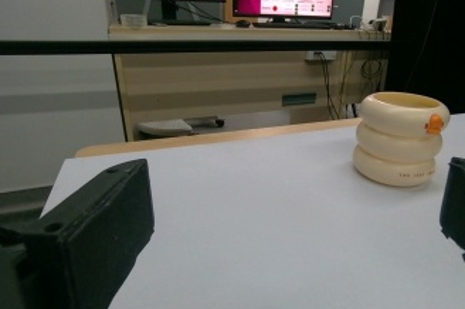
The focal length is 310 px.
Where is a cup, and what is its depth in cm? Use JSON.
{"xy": [403, 125], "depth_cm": 34.3}
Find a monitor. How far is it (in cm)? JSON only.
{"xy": [278, 0], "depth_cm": 176.1}
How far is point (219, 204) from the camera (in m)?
0.333
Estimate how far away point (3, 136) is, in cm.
125.2
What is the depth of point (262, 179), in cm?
38.9
